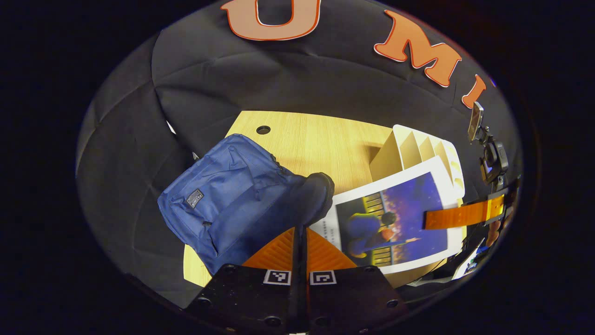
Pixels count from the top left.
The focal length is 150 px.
Distance between pixel [202, 199] and pixel [378, 75] please
(Unit: m) Answer in JSON.
Answer:
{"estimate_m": 0.694}
Distance between pixel [190, 208] and pixel [358, 72] please
(Unit: m) Answer in JSON.
Answer:
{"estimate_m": 0.684}
Distance between pixel [340, 157] and pixel [323, 153] please
(Unit: m) Answer in JSON.
Answer:
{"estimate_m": 0.063}
